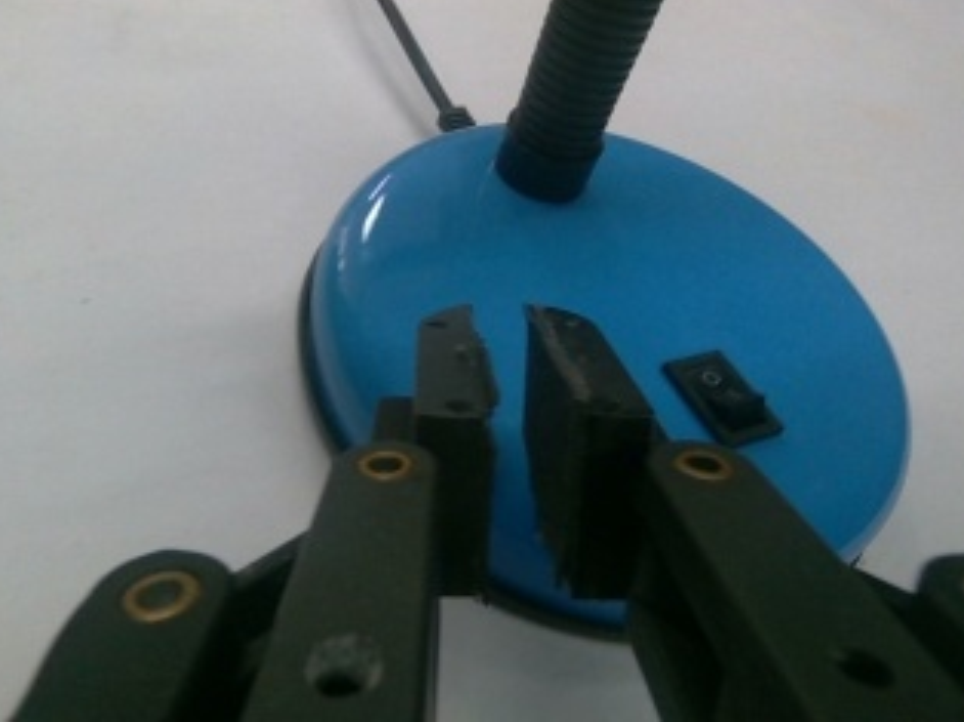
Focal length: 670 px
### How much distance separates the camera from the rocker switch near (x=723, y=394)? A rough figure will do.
13 cm

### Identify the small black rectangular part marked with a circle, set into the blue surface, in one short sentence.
It is a rocker power switch.

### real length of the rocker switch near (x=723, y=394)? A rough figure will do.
2 cm

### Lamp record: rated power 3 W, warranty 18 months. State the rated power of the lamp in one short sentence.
The lamp's rated power is 3 W.

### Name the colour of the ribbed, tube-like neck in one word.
Black

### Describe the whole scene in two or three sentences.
A robot gripper with two dark jaws reaches over a round, glossy blue base that looks like the bottom of a desk lamp. The base has a black ribbed neck, a cord at the back and a black switch on its top. It all sits on a plain, pale surface.

